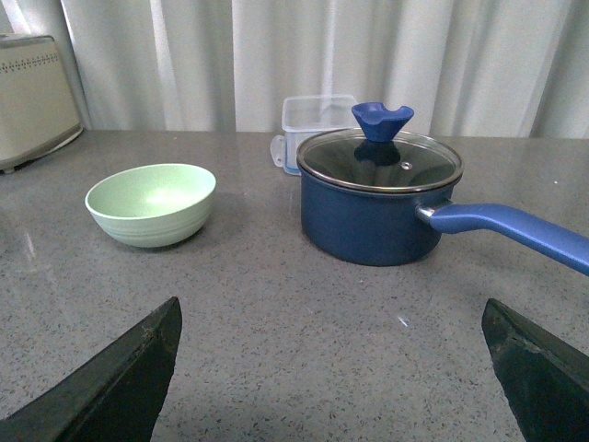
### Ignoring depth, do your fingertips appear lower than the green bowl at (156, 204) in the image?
yes

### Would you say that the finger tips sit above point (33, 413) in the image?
yes

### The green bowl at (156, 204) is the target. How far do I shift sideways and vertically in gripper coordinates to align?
left by 17.7 cm / down by 13.2 cm

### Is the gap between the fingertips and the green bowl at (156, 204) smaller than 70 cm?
yes

